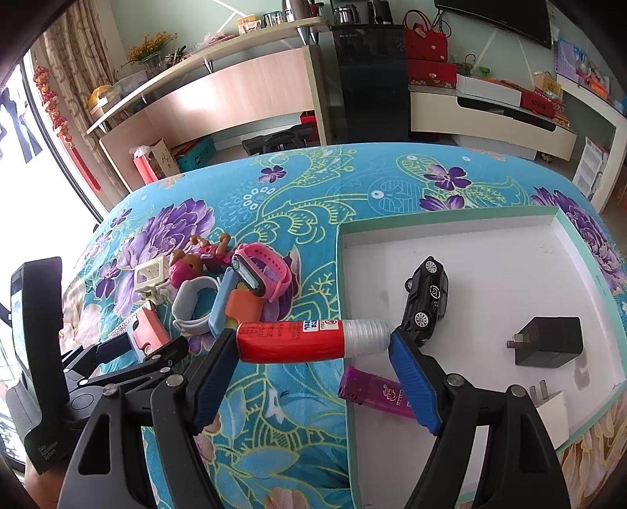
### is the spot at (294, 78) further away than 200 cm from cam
nope

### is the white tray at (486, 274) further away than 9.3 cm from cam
yep

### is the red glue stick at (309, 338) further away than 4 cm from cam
yep

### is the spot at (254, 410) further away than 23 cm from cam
nope

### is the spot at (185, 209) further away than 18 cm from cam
yep

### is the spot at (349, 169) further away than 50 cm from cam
nope

